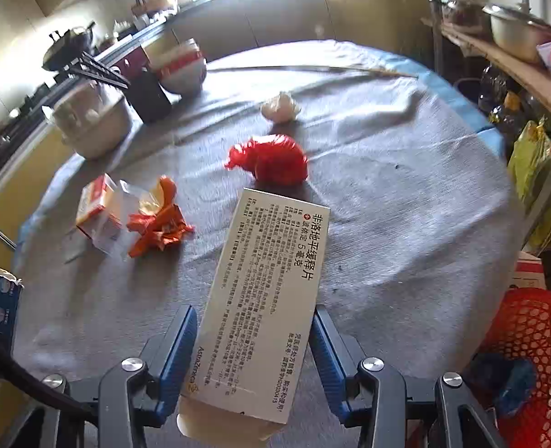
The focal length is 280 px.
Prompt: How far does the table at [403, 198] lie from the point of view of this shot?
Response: ~10 inches

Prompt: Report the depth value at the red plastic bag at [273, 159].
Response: ~11 inches

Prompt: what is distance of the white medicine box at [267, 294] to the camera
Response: ~5 inches

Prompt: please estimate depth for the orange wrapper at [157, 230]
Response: ~11 inches

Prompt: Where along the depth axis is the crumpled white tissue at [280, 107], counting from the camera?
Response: ~14 inches

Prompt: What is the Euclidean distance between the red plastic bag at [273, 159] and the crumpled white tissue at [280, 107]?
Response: ~5 inches

